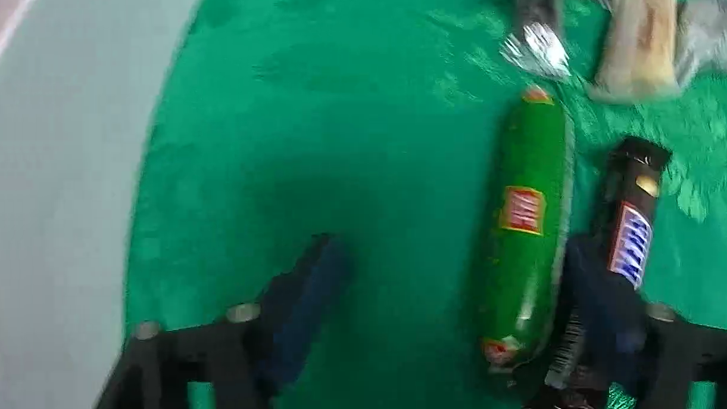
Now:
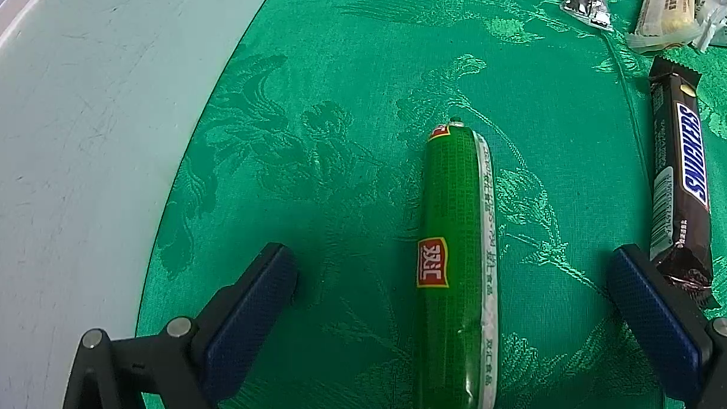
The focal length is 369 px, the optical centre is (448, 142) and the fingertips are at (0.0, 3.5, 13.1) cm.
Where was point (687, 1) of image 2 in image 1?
[665, 37]
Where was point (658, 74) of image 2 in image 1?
[617, 154]
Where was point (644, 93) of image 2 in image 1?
[600, 169]
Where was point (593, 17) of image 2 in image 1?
[544, 59]
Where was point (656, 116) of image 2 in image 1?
[603, 210]
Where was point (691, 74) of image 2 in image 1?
[657, 151]
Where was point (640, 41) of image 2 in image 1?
[604, 96]
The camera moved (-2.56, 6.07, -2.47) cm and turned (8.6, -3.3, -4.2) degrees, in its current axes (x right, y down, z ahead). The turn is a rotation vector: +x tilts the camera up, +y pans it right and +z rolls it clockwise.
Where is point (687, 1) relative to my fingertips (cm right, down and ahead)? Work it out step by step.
Match in image 1: (665, 37)
Lens distortion: too large to triangulate
Depth by eye ~ 16.2 cm
Right of the camera ~ 13.3 cm
Down from the camera ~ -7.9 cm
Offset = (right, down, depth) - fingertips = (13.3, -7.9, 16.2) - (0.0, 3.5, 13.1) = (13.3, -11.4, 3.1) cm
Would closing now pinch that exact spot? no
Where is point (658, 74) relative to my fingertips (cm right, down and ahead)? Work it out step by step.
Match in image 1: (617, 154)
Lens distortion: too large to triangulate
Depth by eye ~ 15.1 cm
Right of the camera ~ 9.9 cm
Down from the camera ~ -3.2 cm
Offset = (right, down, depth) - fingertips = (9.9, -3.2, 15.1) - (0.0, 3.5, 13.1) = (9.9, -6.7, 2.0) cm
Would closing now pinch that exact spot? no
